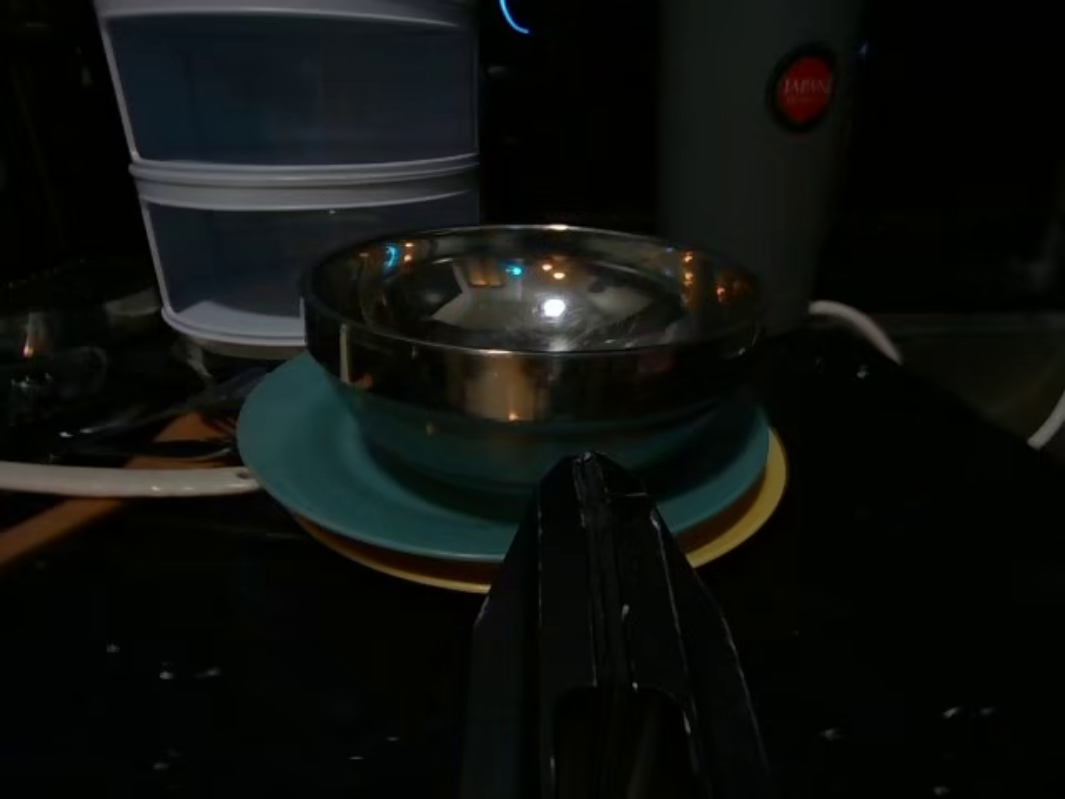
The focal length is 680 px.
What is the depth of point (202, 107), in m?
0.424
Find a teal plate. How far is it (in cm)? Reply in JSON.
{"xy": [305, 450], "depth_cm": 26.1}
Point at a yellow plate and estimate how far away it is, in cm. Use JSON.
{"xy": [734, 525], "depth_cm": 23.6}
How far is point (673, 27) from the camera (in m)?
0.424
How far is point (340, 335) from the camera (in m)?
0.218
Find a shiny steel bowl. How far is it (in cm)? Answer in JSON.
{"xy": [490, 353], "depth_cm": 19.8}
